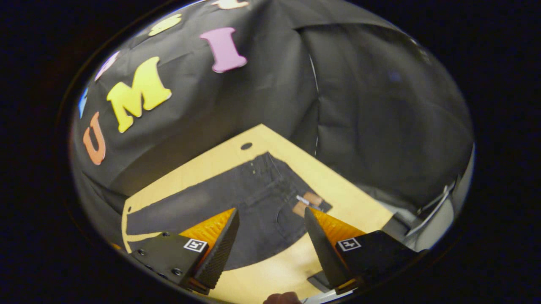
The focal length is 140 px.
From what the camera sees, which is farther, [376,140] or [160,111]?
[376,140]

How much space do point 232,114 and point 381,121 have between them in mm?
783

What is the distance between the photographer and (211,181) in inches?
17.25

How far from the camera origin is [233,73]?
506mm

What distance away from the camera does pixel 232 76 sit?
0.513 meters

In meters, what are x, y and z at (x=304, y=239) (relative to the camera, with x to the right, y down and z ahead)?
(0.067, 0.194, 0.219)

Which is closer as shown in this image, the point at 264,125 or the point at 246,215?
the point at 246,215

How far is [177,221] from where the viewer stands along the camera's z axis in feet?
1.040

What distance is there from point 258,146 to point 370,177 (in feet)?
2.827

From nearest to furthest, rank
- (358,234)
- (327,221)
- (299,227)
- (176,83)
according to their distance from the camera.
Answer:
(358,234) < (327,221) < (299,227) < (176,83)

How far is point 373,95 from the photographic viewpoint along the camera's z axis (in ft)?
1.528

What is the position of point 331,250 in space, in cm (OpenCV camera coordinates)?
(3.9, 7.0, 6.1)

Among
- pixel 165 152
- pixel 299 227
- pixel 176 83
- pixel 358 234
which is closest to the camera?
pixel 358 234

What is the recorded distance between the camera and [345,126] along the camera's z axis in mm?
725

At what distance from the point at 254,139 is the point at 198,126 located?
28.0 cm

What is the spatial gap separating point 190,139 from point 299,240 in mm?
632

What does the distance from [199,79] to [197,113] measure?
18.2 centimetres

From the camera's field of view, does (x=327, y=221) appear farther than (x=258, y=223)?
No

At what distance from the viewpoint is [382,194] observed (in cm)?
78.1

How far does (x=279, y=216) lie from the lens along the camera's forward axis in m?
0.276

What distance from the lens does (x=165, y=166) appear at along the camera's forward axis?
0.557 m

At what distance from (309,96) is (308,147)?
15.83 inches

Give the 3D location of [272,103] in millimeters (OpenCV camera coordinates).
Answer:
(6, -312, 667)
